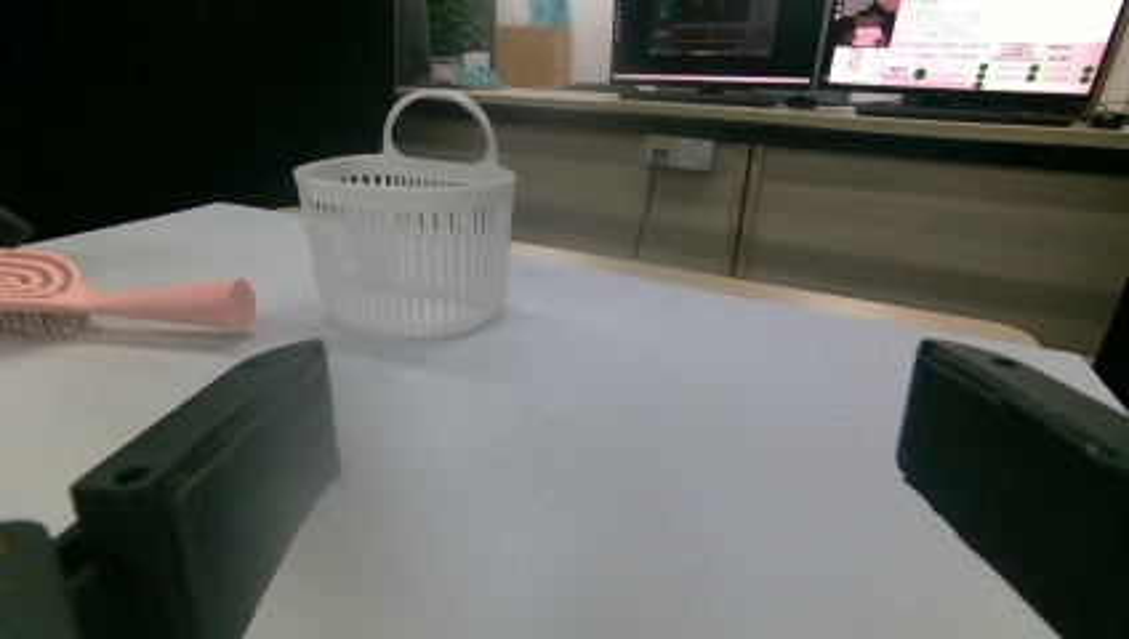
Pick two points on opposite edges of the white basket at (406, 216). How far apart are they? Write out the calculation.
Real size: about 12.6 cm
Edges: (310, 238), (513, 195)
Size in the image = sqrt((513 - 310)^2 + (238 - 195)^2) = 208 px
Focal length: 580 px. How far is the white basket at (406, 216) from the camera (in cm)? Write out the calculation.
Depth = focal length * real size / size in the image = 580 * 12.6 / 208 = 35.1 cm
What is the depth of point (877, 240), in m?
1.388
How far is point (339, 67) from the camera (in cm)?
125.8
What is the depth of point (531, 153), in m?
1.633
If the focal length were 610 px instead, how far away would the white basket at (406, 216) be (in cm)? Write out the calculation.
Depth = focal length * real size / size in the image = 610 * 12.6 / 208 = 37.0 cm
